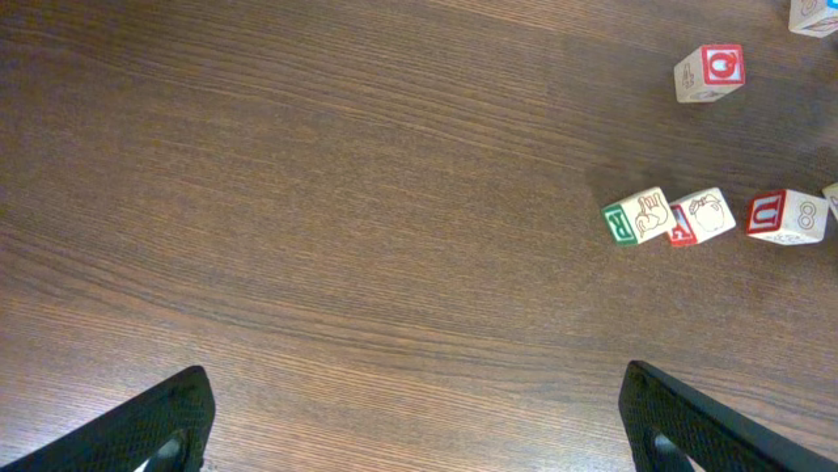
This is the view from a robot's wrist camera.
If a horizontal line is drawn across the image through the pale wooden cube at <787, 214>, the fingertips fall below it.
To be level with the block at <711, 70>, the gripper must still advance 25.0 cm.
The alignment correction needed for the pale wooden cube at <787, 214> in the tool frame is 25.3 cm right and 4.1 cm down.
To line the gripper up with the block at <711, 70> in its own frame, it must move 4.7 cm up.
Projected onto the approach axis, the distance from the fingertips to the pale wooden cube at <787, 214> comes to 19.7 cm.
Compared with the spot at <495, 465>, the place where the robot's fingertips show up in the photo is higher.
